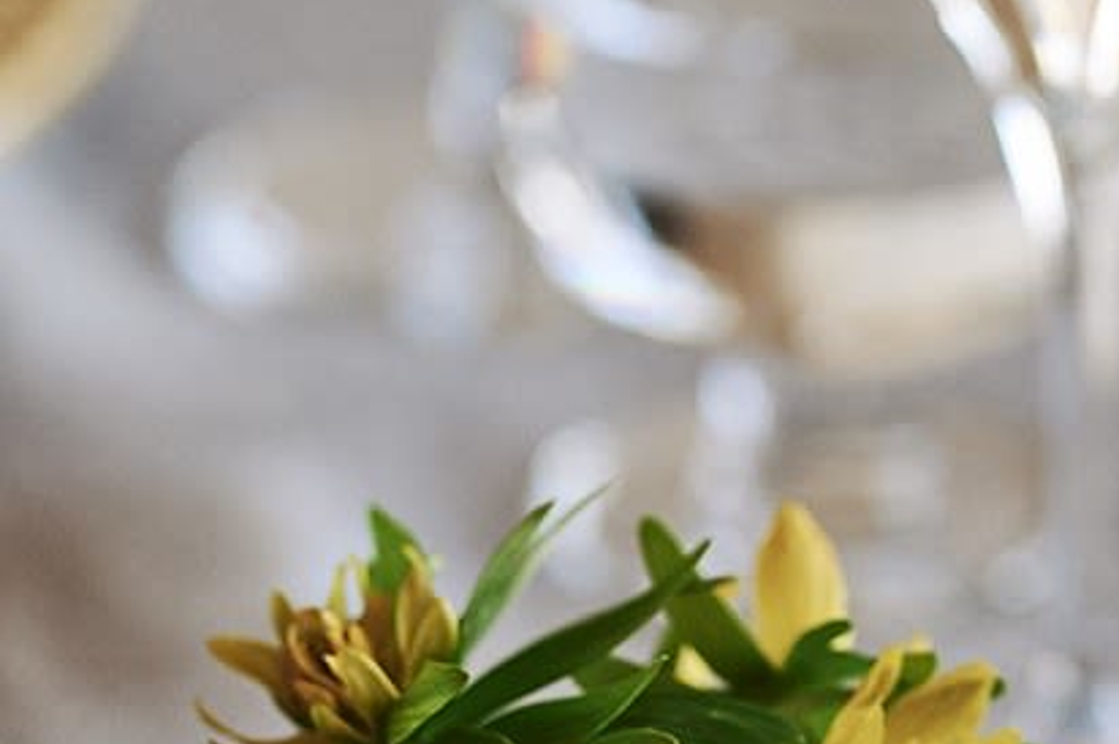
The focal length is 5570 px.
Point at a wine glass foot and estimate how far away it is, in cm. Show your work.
Pixel: (340, 218)
Opposite edges: (169, 183), (520, 259)
Size in the image = √((520 − 169)² + (259 − 183)²) = 359 px
Actual size ≈ 5.4 cm
Depth = focal length × actual size / size in the image = 5570 × 5.4 / 359 = 83.8 cm
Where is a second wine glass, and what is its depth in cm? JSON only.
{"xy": [1085, 85], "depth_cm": 63.2}
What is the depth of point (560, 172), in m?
0.734
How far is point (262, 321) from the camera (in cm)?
80.1
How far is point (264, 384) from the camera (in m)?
0.783
